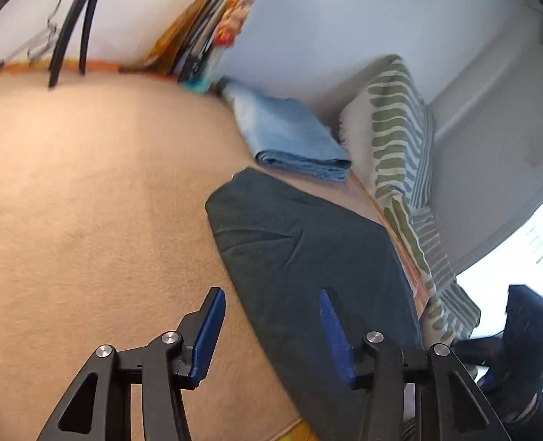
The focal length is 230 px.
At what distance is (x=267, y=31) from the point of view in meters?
0.355

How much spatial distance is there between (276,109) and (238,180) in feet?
0.786

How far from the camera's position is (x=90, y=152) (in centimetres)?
17.0

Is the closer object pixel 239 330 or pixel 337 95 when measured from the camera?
pixel 239 330

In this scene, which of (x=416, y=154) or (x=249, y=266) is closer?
(x=249, y=266)

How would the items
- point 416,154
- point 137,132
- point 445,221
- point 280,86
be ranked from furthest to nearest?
point 445,221, point 416,154, point 280,86, point 137,132

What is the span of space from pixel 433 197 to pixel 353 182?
821 millimetres

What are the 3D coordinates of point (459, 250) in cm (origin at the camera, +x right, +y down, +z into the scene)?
(106.8, 15.5, 99.9)

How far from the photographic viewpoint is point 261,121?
0.347m

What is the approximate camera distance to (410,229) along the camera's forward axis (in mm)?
529

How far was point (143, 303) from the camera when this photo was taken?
135 mm

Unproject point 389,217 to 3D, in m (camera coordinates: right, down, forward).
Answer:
(0.317, -0.011, 0.571)

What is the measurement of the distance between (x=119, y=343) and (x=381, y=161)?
2.241 ft

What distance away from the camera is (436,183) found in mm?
1012

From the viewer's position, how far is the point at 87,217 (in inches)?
5.58

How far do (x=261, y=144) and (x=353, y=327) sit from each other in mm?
282

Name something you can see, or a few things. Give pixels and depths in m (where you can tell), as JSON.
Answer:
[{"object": "beige bed cover", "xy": [87, 207], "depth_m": 0.145}, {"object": "tripod", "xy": [68, 28]}, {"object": "folded light blue cloth", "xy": [289, 139], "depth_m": 0.364}, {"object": "green-striped pillow", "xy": [399, 131], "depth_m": 0.565}, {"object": "dark grey pants", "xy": [308, 261]}]

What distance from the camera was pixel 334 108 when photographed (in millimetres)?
643
